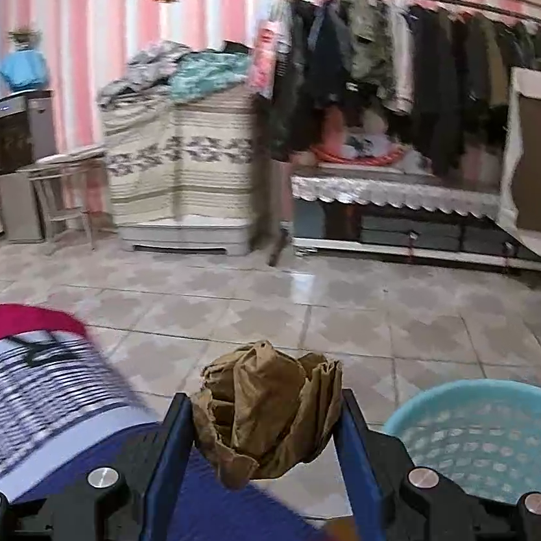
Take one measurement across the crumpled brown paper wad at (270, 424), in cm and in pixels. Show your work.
Physical size ≈ 4.1 cm
Edges: (263, 340), (276, 478)
Apparent size = √((276 − 263)² + (478 − 340)²) = 139 px
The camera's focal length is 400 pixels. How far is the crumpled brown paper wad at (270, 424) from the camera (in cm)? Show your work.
Depth = focal length × physical size / apparent size = 400 × 4.1 / 139 = 11.8 cm
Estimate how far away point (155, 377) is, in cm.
115.4
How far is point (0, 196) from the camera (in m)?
2.28
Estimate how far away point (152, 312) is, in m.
1.51
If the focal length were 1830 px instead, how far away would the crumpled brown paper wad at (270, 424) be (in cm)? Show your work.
Depth = focal length × physical size / apparent size = 1830 × 4.1 / 139 = 54.0 cm
